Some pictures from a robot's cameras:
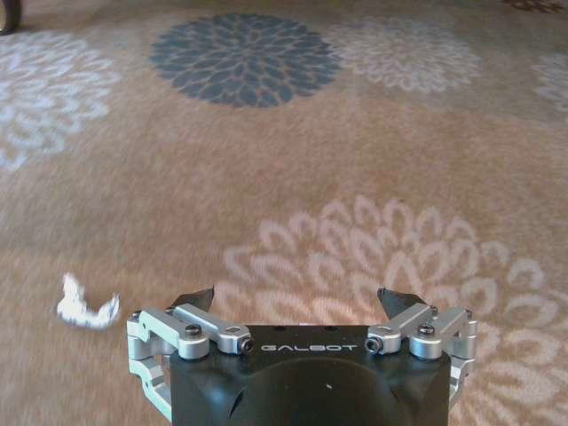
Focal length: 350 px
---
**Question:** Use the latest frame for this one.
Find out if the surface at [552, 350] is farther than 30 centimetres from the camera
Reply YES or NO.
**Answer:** YES

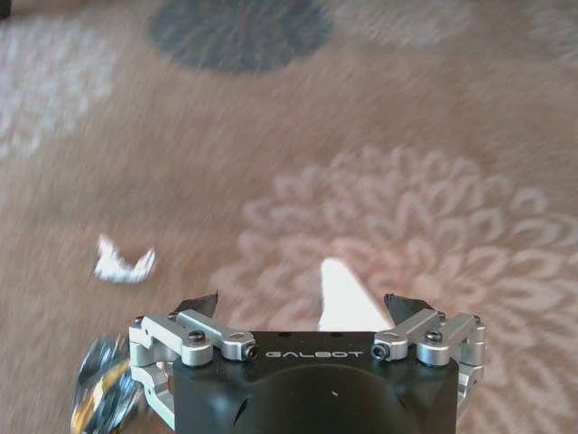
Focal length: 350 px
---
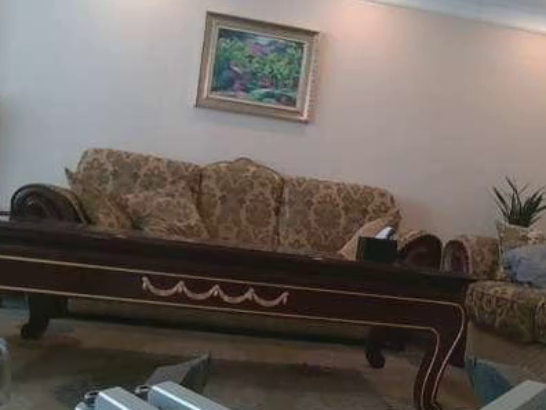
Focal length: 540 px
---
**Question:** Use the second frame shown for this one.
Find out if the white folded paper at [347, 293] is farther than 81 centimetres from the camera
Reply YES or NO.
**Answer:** NO

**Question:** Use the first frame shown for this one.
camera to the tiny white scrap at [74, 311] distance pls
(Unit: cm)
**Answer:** 34.7 centimetres

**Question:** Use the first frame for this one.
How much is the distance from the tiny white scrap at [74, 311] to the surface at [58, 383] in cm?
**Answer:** 6.6 centimetres

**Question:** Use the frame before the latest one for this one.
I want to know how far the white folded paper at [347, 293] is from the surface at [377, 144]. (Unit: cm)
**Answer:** 25.1 centimetres

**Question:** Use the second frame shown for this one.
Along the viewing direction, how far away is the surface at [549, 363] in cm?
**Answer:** 33.7 centimetres

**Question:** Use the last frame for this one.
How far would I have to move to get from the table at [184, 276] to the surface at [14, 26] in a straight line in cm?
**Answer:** 269.5 centimetres

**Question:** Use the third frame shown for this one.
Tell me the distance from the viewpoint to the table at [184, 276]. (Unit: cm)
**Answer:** 161.1 centimetres

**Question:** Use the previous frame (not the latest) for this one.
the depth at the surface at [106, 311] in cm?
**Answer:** 36.5 centimetres

